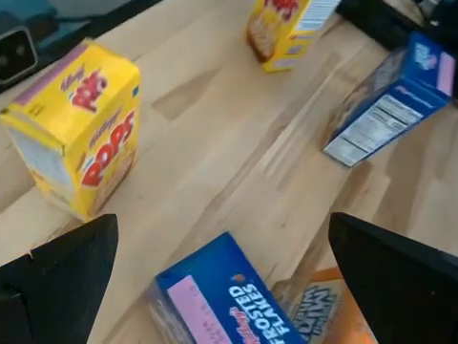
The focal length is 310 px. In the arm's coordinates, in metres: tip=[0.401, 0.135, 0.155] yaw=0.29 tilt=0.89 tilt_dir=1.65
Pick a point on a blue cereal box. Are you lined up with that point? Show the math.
Blue cereal box: at (405, 91)
Going straight down, the gripper lands at: (199, 251)
Error right in the image ~ 0.177 m
Error up in the image ~ 0.145 m
Image right, in the arm's axes = (cos(yaw), sin(yaw)) = (cos(0.29), sin(0.29)) = (0.958, 0.286)
Image up, in the arm's axes = (-sin(yaw), cos(yaw)) = (-0.286, 0.958)
Move = error right * image right + error up * image up = 0.177 * (0.958, 0.286) + 0.145 * (-0.286, 0.958) = (0.128, 0.190) m
Target = tip + move = (0.401, 0.135) + (0.128, 0.190) = (0.529, 0.325) m
Length of the move = sqrt(0.128**2 + 0.190**2) = 0.229 m
Lined up (within 0.02 m)? 0.229 >= 0.02, so no
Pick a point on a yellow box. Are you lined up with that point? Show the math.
Yellow box: at (70, 119)
Going straight down, the gripper lands at: (199, 251)
Error right in the image ~ -0.068 m
Error up in the image ~ 0.062 m
Image right, in the arm's axes = (cos(yaw), sin(yaw)) = (cos(0.29), sin(0.29)) = (0.958, 0.286)
Image up, in the arm's axes = (-sin(yaw), cos(yaw)) = (-0.286, 0.958)
Move = error right * image right + error up * image up = -0.068 * (0.958, 0.286) + 0.062 * (-0.286, 0.958) = (-0.083, 0.040) m
Target = tip + move = (0.401, 0.135) + (-0.083, 0.040) = (0.318, 0.175) m
Length of the move = sqrt((-0.083)**2 + 0.040**2) = 0.092 m
Lined up (within 0.02 m)? 0.092 >= 0.02, so no
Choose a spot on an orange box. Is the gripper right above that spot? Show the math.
Orange box: at (328, 319)
Going straight down, the gripper lands at: (199, 251)
Error right in the image ~ 0.079 m
Error up in the image ~ -0.026 m
Image right, in the arm's axes = (cos(yaw), sin(yaw)) = (cos(0.29), sin(0.29)) = (0.958, 0.286)
Image up, in the arm's axes = (-sin(yaw), cos(yaw)) = (-0.286, 0.958)
Move = error right * image right + error up * image up = 0.079 * (0.958, 0.286) + (-0.026) * (-0.286, 0.958) = (0.083, -0.002) m
Target = tip + move = (0.401, 0.135) + (0.083, -0.002) = (0.484, 0.133) m
Length of the move = sqrt(0.083**2 + (-0.002)**2) = 0.083 m
Lined up (within 0.02 m)? 0.083 >= 0.02, so no
